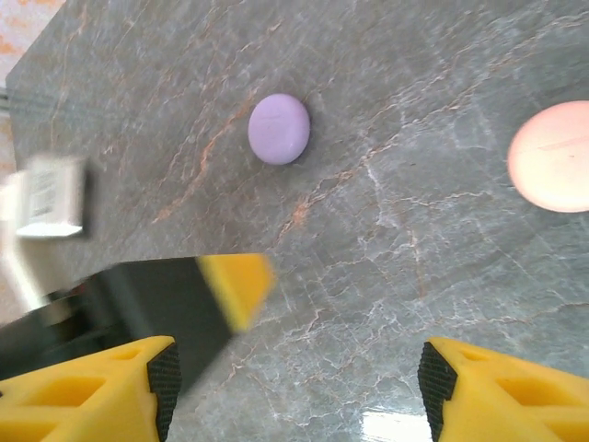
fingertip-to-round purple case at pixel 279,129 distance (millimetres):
181
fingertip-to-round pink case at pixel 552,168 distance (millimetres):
142
